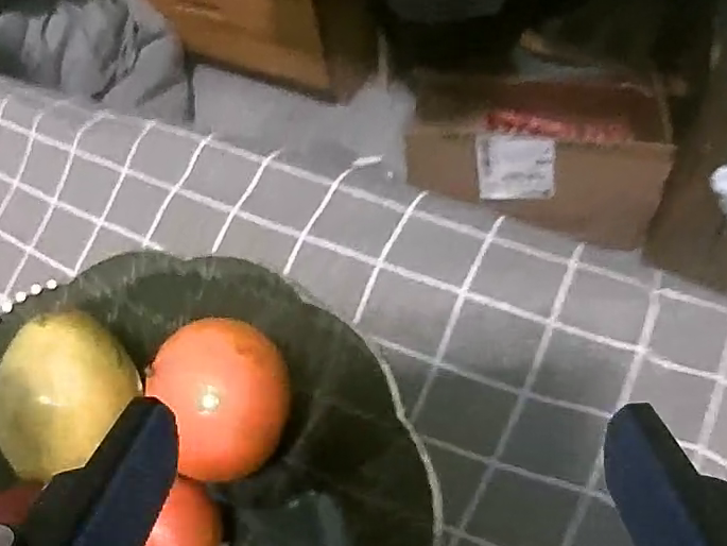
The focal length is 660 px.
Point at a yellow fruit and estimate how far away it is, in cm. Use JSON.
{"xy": [65, 380], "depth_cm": 23.9}
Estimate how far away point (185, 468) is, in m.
0.233
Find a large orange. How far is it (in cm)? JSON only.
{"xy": [224, 386], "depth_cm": 23.2}
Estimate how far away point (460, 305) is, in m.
0.282
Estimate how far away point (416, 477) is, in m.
0.229
